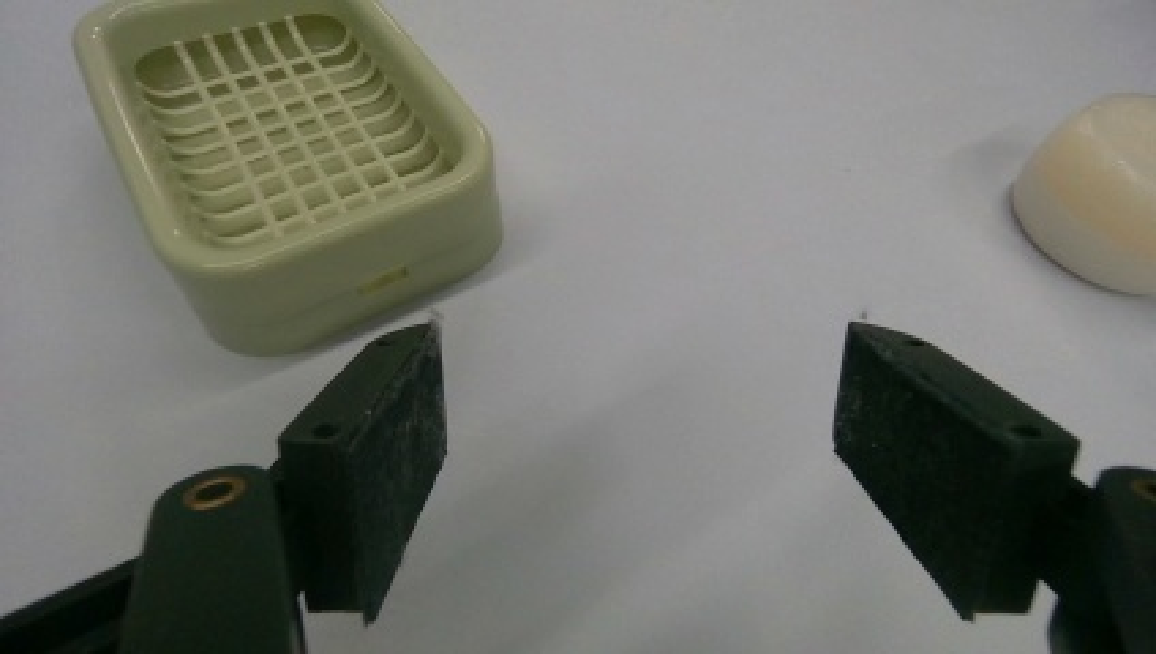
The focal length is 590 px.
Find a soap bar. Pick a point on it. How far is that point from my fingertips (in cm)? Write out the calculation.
Where the fingertips would meet: pixel (628, 366), depth ≈ 11.4 cm
Soap bar: pixel (1100, 192), depth ≈ 17.6 cm
Forward = object depth - fingertip depth = 17.6 - 11.4 = 6.2 cm
Right of the fingertips ≈ 14.7 cm
Down from the fingertips ≈ -4.8 cm
Total distance = √(forward² + right² + down²) = √(6.2² + 14.7² + (-4.8)²) = 16.7 cm
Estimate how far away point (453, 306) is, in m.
0.166
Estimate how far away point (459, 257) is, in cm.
16.5
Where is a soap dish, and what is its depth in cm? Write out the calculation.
Location: (287, 164)
Edge pixels: (139, 207), (440, 70)
Span in pixels = √((440 - 139)² + (207 - 70)²) = 331 px
Physical span ≈ 8.5 cm
Depth = focal length · physical span / span in pixels = 590 · 8.5 / 331 = 15.2 cm
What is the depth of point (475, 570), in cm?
12.9
